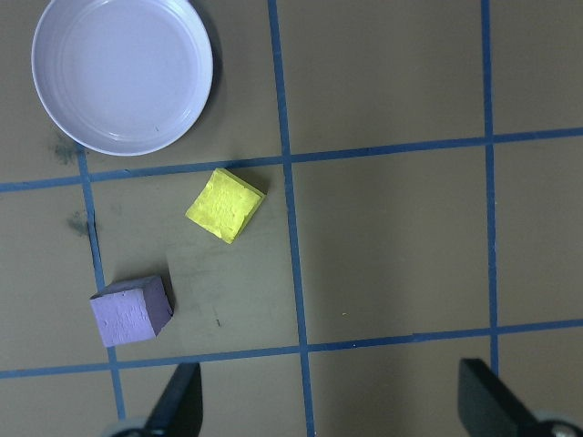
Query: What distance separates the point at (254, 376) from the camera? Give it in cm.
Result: 53.2
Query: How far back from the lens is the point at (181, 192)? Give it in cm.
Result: 50.2
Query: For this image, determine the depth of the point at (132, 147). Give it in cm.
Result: 47.9
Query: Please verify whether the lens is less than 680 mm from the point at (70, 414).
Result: yes
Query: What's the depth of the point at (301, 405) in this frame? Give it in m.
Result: 0.538
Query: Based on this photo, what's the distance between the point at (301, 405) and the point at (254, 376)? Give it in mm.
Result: 72
